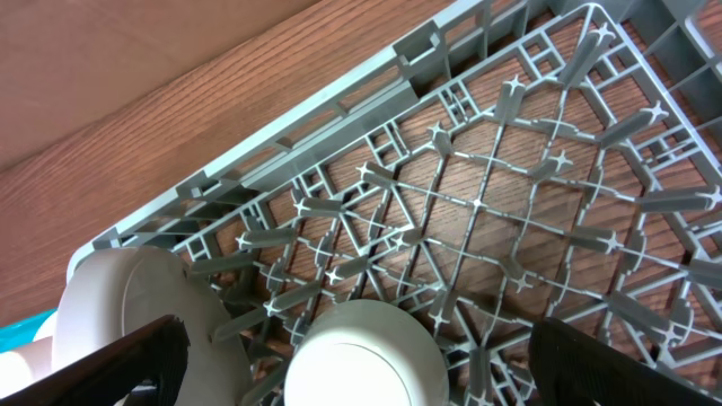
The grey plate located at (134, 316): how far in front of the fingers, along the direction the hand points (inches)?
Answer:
approx. 3.4 inches
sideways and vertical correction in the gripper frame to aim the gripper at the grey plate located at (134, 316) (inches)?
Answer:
left: 5.0 inches, down: 2.9 inches
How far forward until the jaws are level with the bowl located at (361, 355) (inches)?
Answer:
approx. 3.8 inches
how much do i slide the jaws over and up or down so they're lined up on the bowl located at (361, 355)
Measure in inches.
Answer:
right: 0.1 inches, down: 4.5 inches
